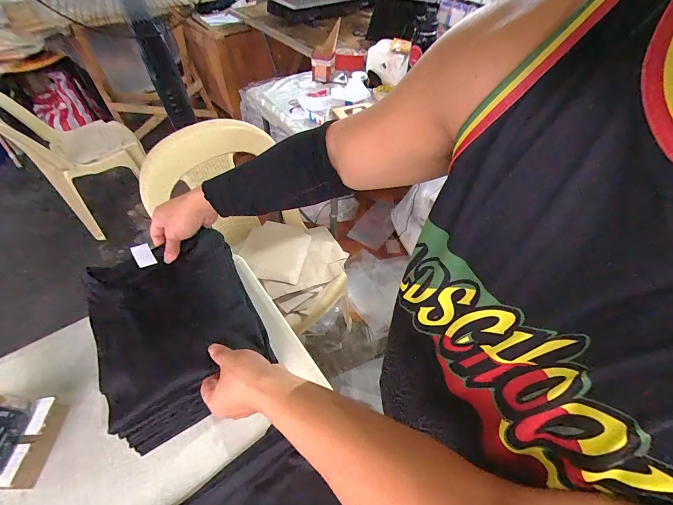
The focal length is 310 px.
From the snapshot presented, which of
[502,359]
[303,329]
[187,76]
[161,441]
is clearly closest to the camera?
[502,359]

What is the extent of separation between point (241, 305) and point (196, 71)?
2.23m

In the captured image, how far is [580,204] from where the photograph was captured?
0.547ft

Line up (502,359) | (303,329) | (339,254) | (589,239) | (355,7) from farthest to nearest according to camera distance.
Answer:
(355,7) > (339,254) > (303,329) > (502,359) > (589,239)

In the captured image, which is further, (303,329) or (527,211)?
(303,329)

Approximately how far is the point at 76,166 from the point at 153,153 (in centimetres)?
94.4

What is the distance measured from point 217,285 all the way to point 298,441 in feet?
0.98

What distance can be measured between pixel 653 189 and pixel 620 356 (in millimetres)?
78

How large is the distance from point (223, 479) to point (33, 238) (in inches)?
77.81

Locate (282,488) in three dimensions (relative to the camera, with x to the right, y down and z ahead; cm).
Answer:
(-7.3, 31.7, 41.8)

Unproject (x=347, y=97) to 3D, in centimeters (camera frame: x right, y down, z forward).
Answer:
(4.1, -57.5, 115.6)

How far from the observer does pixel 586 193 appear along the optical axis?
163mm

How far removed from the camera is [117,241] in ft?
6.28

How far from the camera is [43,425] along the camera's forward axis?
16.66 inches

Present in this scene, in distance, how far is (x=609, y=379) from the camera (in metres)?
0.15

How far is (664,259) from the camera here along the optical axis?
13.2 centimetres

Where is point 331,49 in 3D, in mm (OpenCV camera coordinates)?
(-18, -833, 1278)

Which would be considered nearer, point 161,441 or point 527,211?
point 527,211

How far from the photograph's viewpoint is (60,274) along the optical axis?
1667 mm

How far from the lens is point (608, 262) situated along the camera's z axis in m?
0.15

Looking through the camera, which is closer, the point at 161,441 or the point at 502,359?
the point at 502,359

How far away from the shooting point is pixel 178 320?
0.44m
